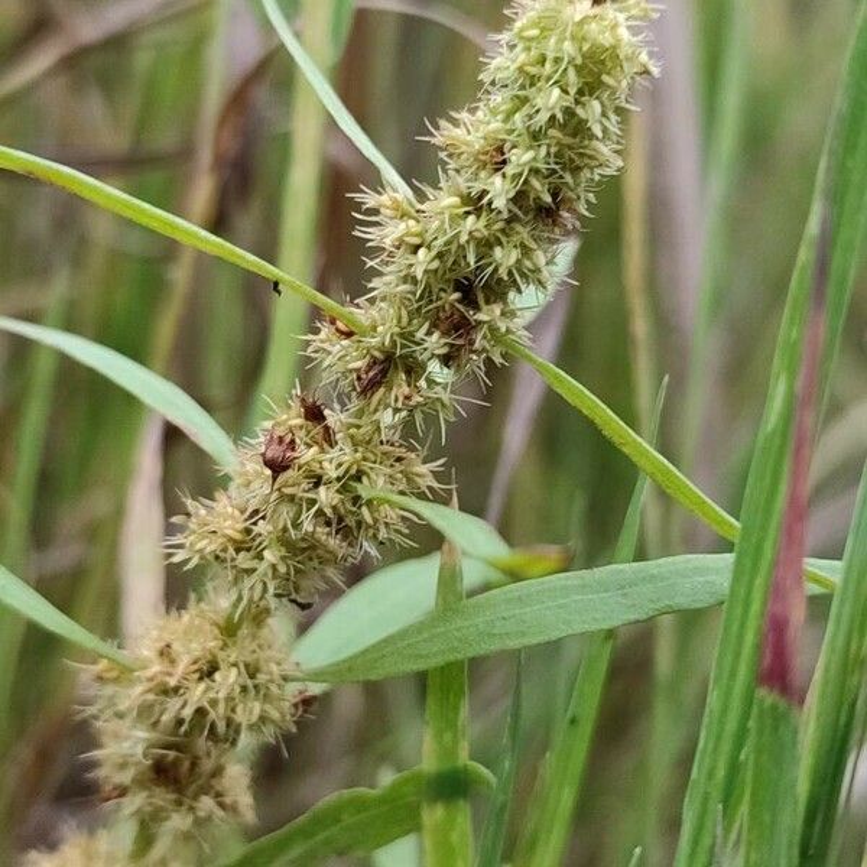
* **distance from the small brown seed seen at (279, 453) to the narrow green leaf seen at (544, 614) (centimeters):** 1.8
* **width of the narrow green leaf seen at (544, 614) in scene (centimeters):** 0.4
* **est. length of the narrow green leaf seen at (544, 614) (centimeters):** 3.3
